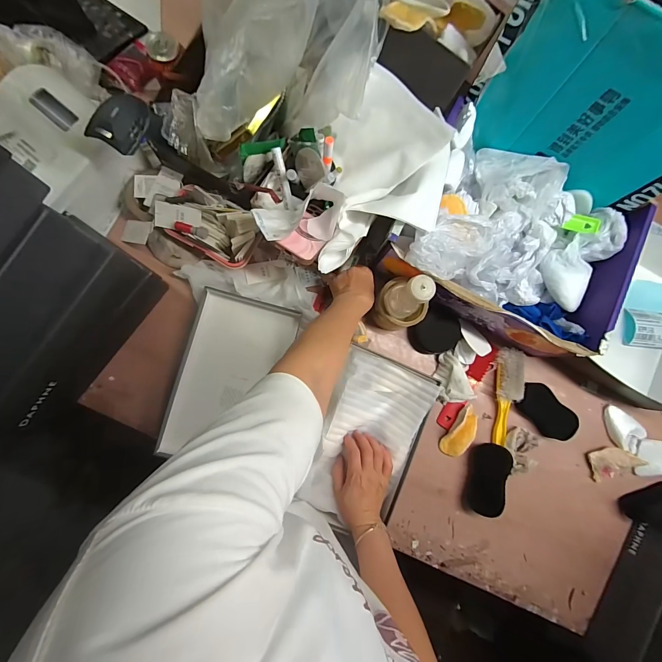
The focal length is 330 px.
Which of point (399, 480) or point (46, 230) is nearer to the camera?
point (46, 230)

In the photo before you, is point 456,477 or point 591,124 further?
point 456,477

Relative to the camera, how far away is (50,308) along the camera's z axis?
421mm

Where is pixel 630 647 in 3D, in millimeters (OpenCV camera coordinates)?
(518, 548, 565)

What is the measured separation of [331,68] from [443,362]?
20.59 inches

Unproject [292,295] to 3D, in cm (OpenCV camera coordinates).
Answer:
(-7.0, -6.4, 60.2)

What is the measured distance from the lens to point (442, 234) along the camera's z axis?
53.3 cm

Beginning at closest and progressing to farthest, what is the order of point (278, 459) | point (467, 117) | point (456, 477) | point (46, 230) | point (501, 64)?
point (278, 459) < point (46, 230) < point (501, 64) < point (467, 117) < point (456, 477)

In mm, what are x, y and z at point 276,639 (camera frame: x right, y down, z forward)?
(-28, 158, 167)

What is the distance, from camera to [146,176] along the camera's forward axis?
1.950 feet

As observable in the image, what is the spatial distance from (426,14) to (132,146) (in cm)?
46.1

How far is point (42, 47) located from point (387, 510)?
940 mm

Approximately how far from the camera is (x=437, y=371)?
0.657 metres

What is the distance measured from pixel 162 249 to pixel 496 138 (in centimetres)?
63.9

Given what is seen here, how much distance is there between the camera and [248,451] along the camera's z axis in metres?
0.225

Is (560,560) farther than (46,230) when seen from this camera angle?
Yes

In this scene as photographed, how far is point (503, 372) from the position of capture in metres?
0.643

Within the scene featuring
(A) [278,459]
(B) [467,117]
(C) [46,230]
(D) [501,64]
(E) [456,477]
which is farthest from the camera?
(E) [456,477]

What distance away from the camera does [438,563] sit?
61.5 centimetres

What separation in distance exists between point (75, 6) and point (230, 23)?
0.302 m

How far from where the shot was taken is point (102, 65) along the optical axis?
606 millimetres

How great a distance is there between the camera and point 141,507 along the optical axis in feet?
0.552

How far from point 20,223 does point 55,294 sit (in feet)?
0.361
